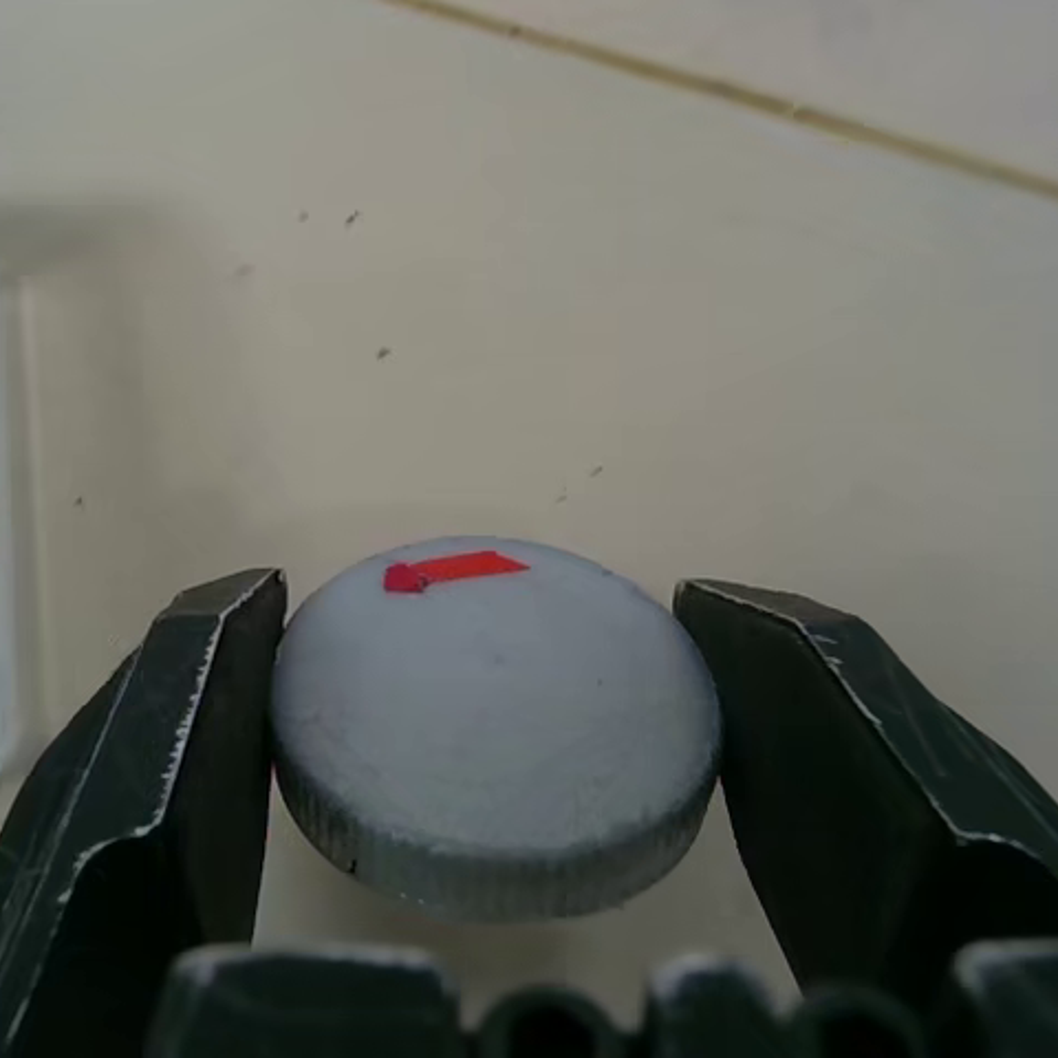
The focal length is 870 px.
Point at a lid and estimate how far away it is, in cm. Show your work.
Location: (492, 715)
Edges: (274, 729), (721, 729)
Size in pixels = 721 - 274 = 447 px
True size ~ 4.4 cm
Depth = focal length * true size / size in pixels = 870 * 4.4 / 447 = 8.6 cm
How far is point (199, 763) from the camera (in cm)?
6.5
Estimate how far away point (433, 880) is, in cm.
7.3
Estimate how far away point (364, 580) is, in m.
0.099
